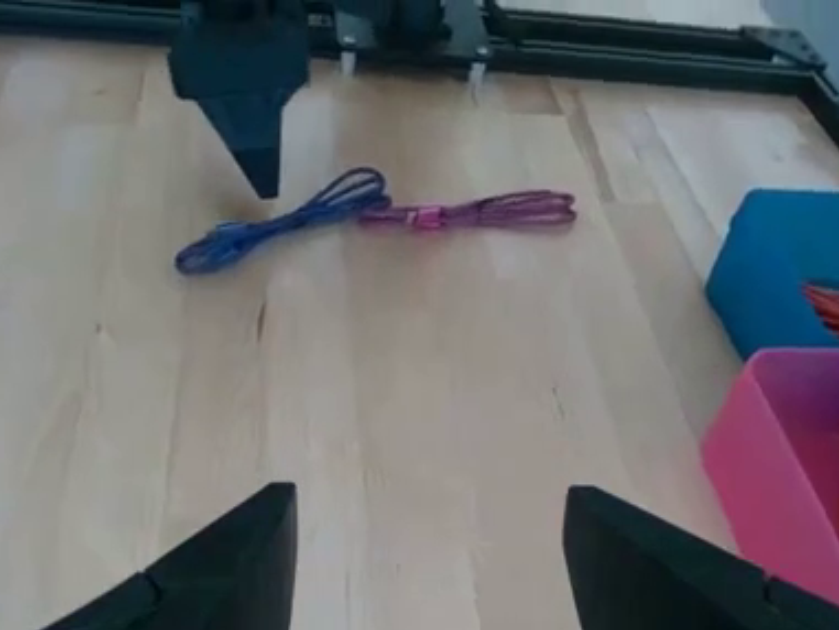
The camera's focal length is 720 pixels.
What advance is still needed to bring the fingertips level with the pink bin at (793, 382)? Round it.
about 25 cm

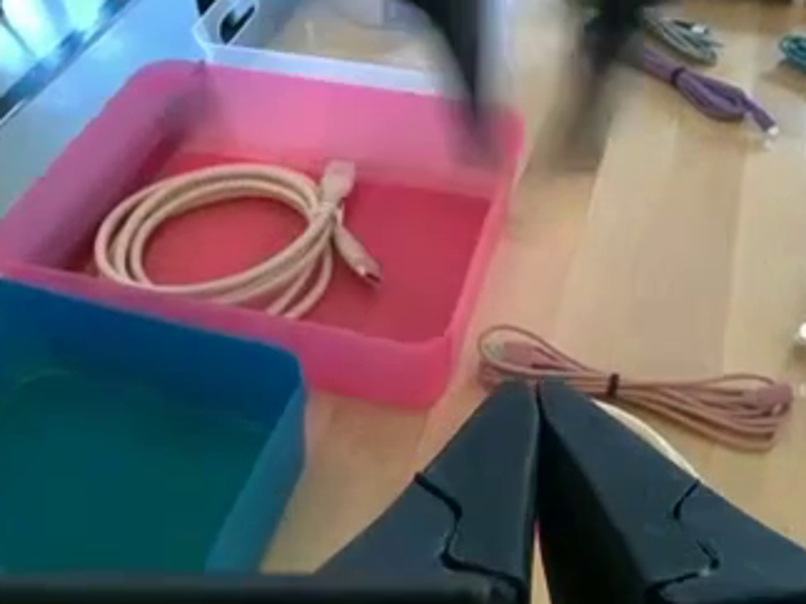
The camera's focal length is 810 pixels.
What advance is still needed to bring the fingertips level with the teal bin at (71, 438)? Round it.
about 26 cm

